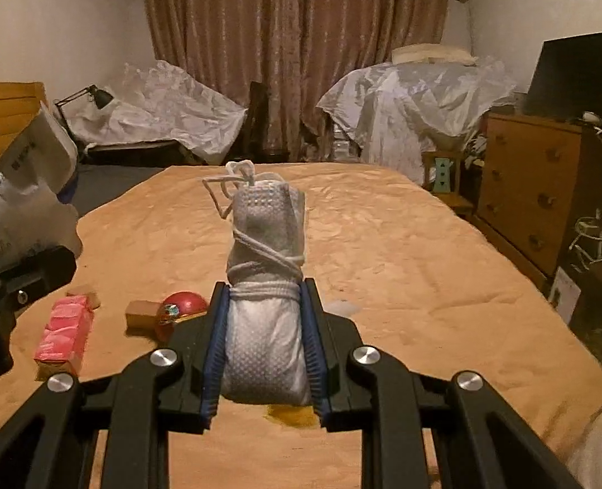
The surface at (542, 284) is how far from the camera? (Unit: metres)
1.15 m
Can you tell how far the surface at (157, 19) is from the camera? (Unit: metres)
2.29 m
If you measured from the camera, would the surface at (10, 68) or the surface at (424, 386) be closer?
The surface at (424, 386)
Can you estimate how far the surface at (316, 177) is from the surface at (332, 173)? (Unit: metres)
0.08 m
Need to know if the surface at (332, 173) is further from the camera than the surface at (92, 80). Reply YES or NO.
NO
How far does the camera sit from the surface at (316, 177)? (Unit: metres)
1.34 m
